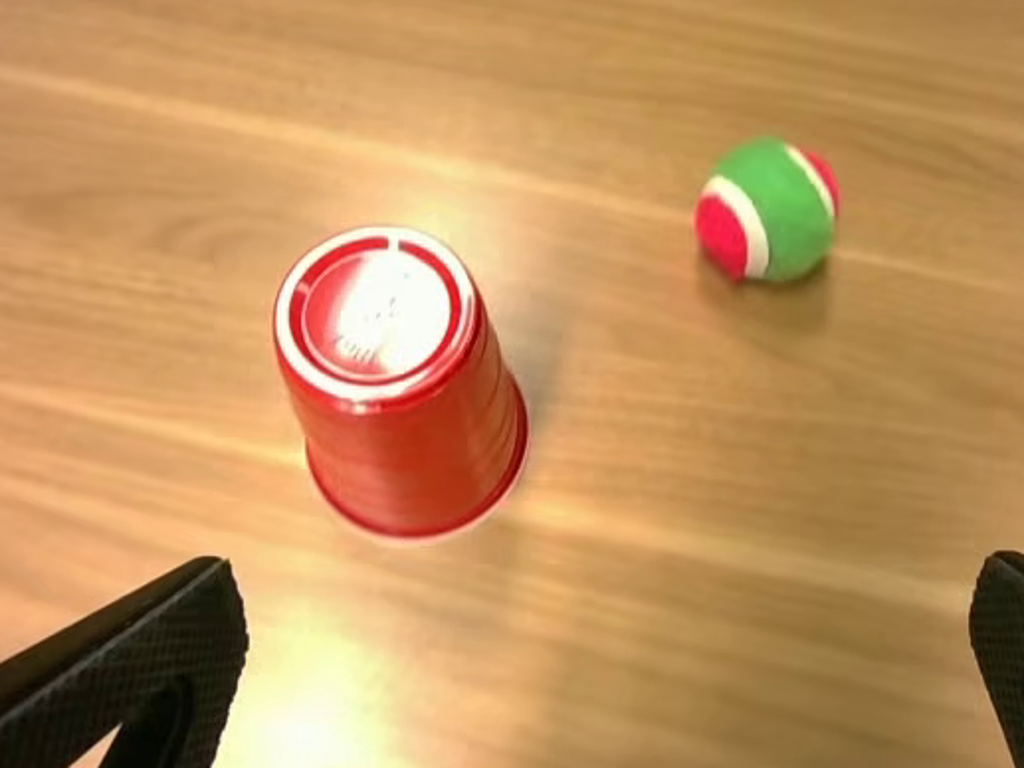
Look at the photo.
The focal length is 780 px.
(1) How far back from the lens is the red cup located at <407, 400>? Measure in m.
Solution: 0.227 m
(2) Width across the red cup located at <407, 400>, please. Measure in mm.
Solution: 66 mm
